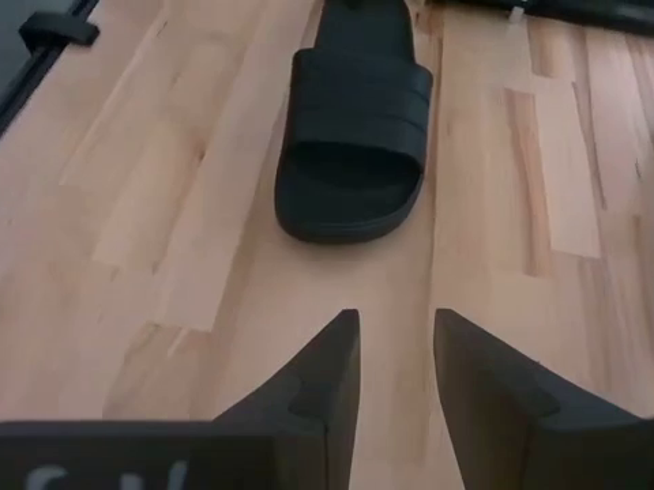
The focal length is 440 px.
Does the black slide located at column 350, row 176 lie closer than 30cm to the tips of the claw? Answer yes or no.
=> Yes.
